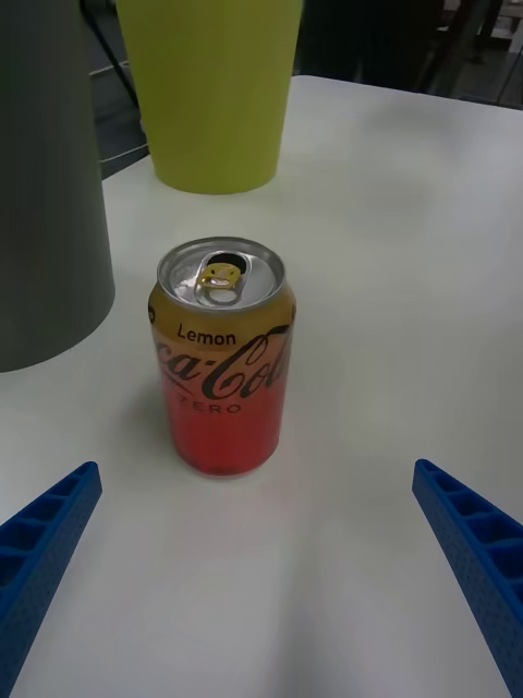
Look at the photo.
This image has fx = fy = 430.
- camera to the spot at pixel (x=482, y=674) distance pls
A rough figure will do.
- approx. 19 cm
- camera to the can located at (x=222, y=358) distance pls
A rough figure will do.
- approx. 18 cm
- camera to the spot at pixel (x=230, y=649) distance pls
A rough figure will do.
- approx. 19 cm
- camera to the spot at pixel (x=388, y=278) distance pls
A rough figure will do.
- approx. 40 cm
- camera to the spot at pixel (x=355, y=307) distance pls
A rough figure will do.
- approx. 37 cm
